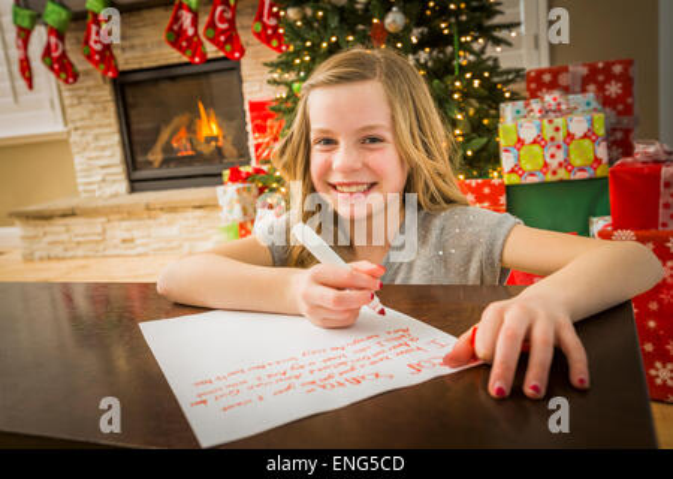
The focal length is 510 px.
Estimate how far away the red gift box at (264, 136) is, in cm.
283.2
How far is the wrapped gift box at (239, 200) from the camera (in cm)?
264.5
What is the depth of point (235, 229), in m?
2.719
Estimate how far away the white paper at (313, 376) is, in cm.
39.4
